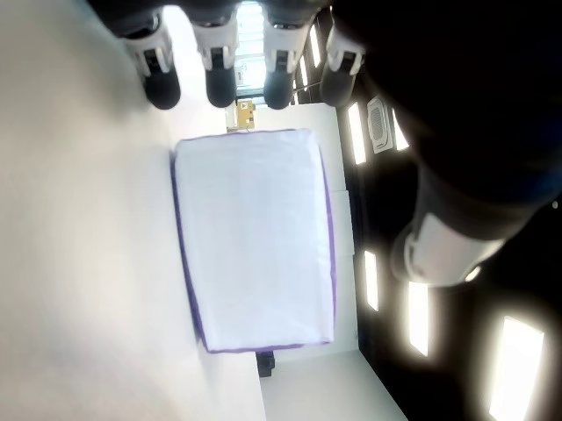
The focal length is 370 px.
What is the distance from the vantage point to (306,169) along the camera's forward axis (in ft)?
0.507

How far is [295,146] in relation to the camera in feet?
0.500

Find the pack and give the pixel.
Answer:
[254,236]
